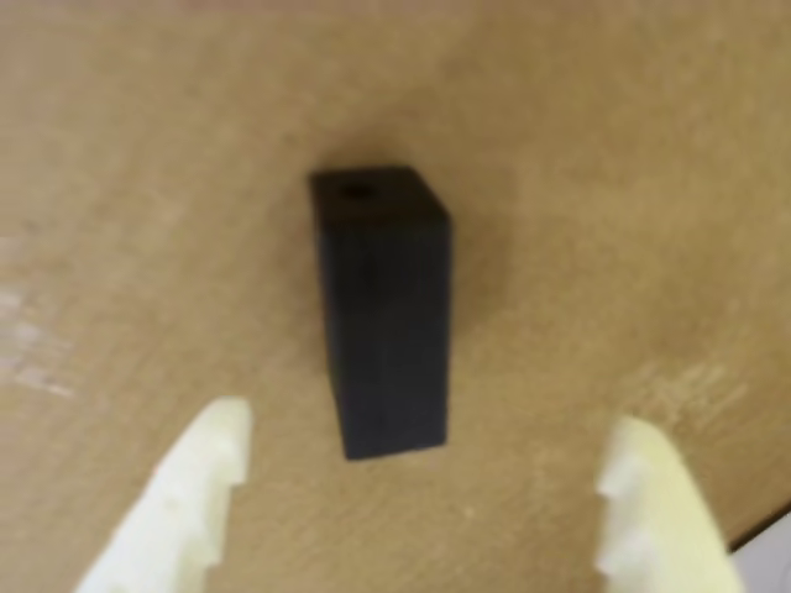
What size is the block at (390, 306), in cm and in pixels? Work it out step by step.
Actual size ~ 4.3 cm
Opposite edges: (376, 167), (405, 451)
Size in pixels = sqrt((405 - 376)**2 + (451 - 167)**2) = 285 px
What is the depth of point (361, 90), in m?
0.153
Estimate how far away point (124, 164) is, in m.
0.153
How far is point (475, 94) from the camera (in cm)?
15.7
